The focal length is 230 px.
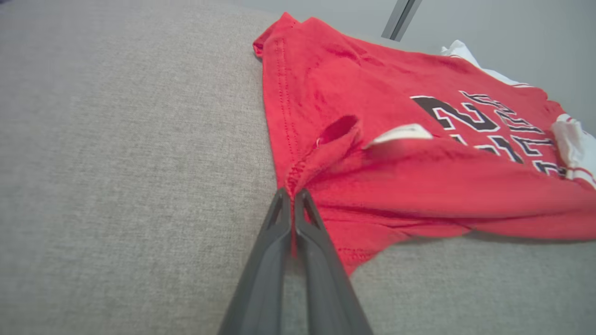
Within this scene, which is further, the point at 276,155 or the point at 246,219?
the point at 276,155

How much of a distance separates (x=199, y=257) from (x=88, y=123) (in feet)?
0.353

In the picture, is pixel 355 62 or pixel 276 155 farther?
pixel 355 62

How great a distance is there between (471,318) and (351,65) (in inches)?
7.81

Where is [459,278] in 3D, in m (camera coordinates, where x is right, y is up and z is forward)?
(0.090, -0.059, 0.127)

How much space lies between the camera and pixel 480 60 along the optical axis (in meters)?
0.720

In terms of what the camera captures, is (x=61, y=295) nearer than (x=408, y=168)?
Yes

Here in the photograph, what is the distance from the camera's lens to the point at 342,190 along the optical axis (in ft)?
0.429

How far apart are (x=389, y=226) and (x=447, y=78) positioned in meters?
0.227

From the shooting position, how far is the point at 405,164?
143 millimetres

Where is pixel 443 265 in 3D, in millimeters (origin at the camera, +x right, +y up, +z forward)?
(82, -52, 129)

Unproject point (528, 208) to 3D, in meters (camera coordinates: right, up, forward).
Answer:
(0.148, -0.021, 0.143)

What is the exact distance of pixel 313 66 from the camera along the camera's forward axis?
18.5cm

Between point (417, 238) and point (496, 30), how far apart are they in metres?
0.872

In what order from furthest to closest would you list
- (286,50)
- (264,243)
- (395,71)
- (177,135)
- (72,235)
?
(395,71) → (286,50) → (177,135) → (72,235) → (264,243)

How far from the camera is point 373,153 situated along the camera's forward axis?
0.459 ft

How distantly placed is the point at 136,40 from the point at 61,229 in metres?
0.175

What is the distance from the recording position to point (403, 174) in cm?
14.2

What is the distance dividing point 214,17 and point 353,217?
27.7 cm

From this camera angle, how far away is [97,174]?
11.3cm

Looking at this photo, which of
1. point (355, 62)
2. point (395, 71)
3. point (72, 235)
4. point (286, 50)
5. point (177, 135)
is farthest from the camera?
point (395, 71)

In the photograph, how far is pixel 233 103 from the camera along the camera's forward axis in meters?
0.163

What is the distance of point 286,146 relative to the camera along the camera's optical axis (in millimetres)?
145
